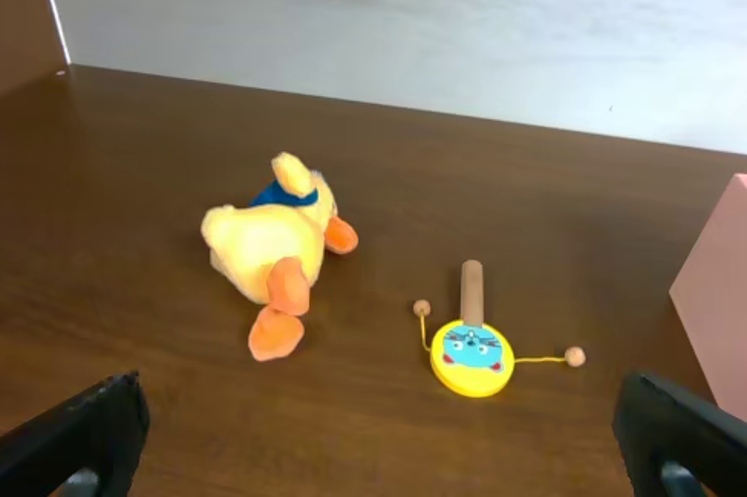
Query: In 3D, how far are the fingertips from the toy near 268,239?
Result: 22 cm from the fingertips.
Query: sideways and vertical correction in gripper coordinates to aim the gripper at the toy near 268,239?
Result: Go 7 cm left and 7 cm down.
